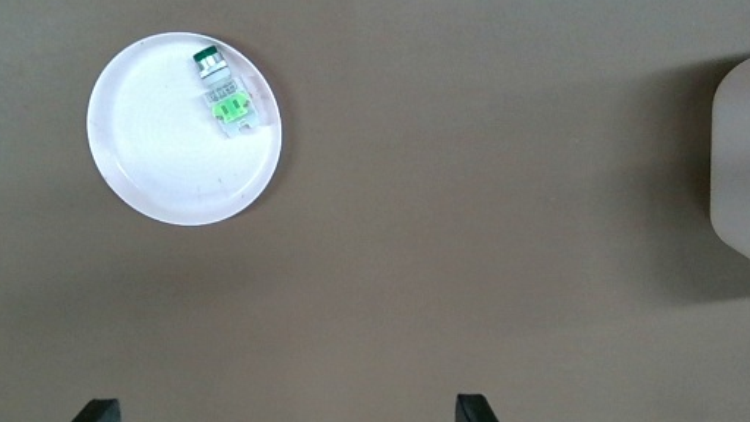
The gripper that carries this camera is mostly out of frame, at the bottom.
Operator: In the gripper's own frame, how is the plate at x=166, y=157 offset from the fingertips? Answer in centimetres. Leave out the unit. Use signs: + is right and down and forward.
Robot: [-15.0, -6.3, 40.2]
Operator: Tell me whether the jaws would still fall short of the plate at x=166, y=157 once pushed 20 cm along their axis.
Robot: Yes
